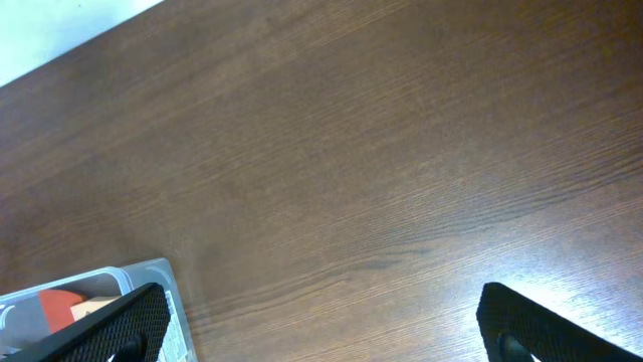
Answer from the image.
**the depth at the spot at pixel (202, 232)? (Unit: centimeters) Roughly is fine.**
Maybe 42 centimeters.

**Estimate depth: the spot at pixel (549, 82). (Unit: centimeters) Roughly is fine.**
It's 36 centimeters away.

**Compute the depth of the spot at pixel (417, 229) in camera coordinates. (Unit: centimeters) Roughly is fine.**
About 38 centimeters.

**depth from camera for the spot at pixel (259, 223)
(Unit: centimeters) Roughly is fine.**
I'd say 41 centimeters.

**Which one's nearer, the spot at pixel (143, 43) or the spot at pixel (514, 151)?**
That would be the spot at pixel (514, 151).

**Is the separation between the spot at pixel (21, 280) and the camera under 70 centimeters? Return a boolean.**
true

